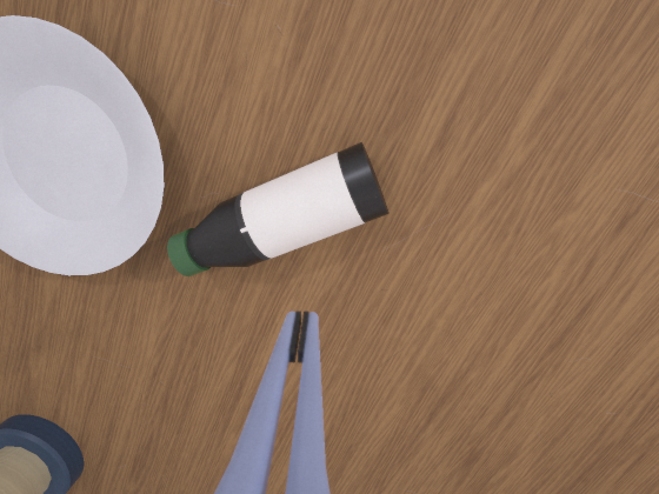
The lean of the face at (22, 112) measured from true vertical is 90°.
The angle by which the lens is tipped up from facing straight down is 20°.
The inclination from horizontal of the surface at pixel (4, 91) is 26°.
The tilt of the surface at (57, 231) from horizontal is 26°.
